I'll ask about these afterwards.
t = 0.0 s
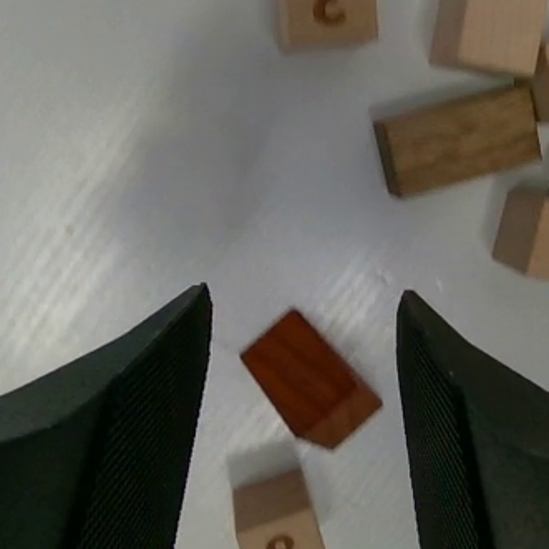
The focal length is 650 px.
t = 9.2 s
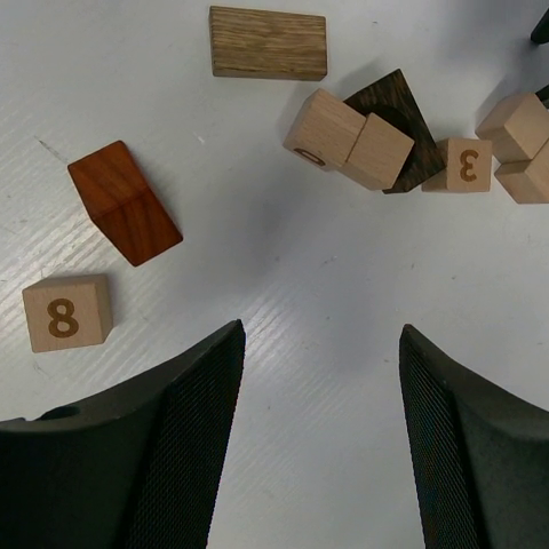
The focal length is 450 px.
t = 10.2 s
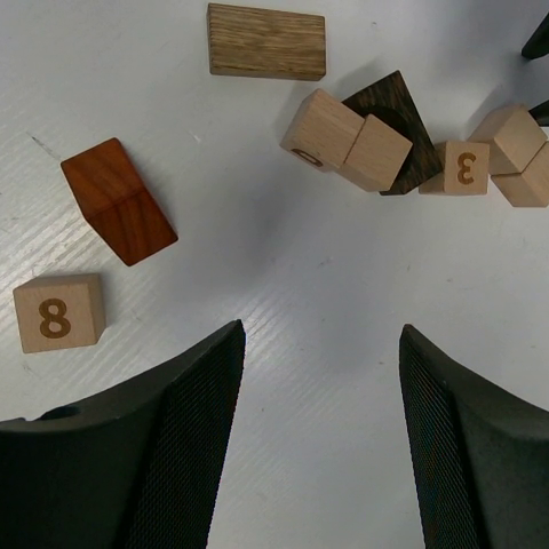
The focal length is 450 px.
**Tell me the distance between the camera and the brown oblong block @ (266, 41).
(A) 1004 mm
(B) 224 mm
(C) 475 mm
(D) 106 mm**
(B)

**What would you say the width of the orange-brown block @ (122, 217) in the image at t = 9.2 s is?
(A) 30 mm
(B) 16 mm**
(A)

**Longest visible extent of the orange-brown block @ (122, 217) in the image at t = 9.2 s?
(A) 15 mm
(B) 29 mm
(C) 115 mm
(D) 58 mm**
(D)

